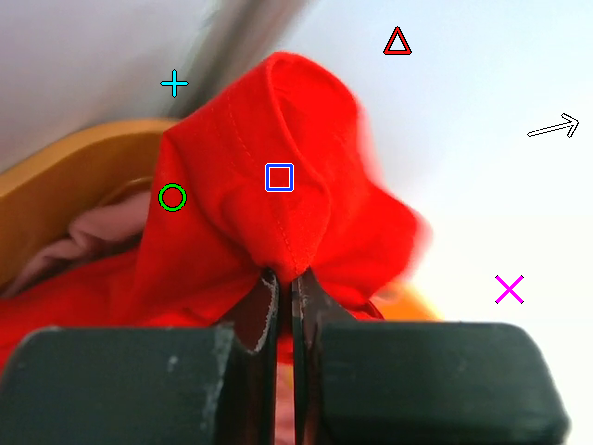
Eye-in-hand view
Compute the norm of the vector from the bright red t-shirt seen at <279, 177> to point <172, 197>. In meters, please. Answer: Roughly 0.042 metres in a straight line.
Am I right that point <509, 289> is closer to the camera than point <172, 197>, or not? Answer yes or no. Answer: no
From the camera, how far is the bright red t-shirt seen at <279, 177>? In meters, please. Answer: Somewhere near 0.133 metres.
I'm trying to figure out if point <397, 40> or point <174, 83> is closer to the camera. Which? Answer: Point <397, 40> sits closer.
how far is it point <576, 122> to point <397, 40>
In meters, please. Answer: Around 0.087 metres.
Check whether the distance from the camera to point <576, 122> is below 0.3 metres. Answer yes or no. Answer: yes
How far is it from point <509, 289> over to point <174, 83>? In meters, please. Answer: Approximately 0.237 metres.
